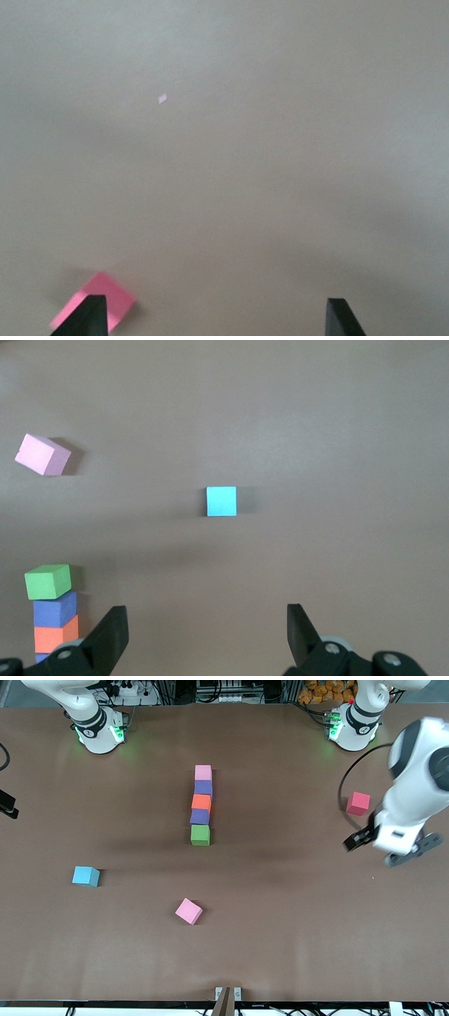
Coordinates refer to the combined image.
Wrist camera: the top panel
Please report the distance between the lens and pixel (x=215, y=9).
(a) 285 millimetres (b) 622 millimetres (c) 421 millimetres
Answer: c
In this picture, how far from the camera is pixel (x=139, y=182)?
(a) 464 millimetres (b) 309 millimetres
Answer: a
Checking: how far is pixel (x=230, y=176) from my camera right now?
(a) 230 millimetres (b) 450 millimetres
Answer: b
Camera distance of pixel (x=78, y=243)?
(a) 201 millimetres (b) 312 millimetres (c) 486 millimetres (d) 757 millimetres
Answer: c
Tell me the distance from the viewpoint to pixel (x=221, y=214).
(a) 874 millimetres (b) 459 millimetres (c) 241 millimetres
Answer: b
How far does the camera sit from pixel (x=145, y=64)?
(a) 255 millimetres (b) 440 millimetres
Answer: b
For this image, determine the depth of pixel (x=111, y=210).
(a) 218 millimetres (b) 474 millimetres
Answer: b
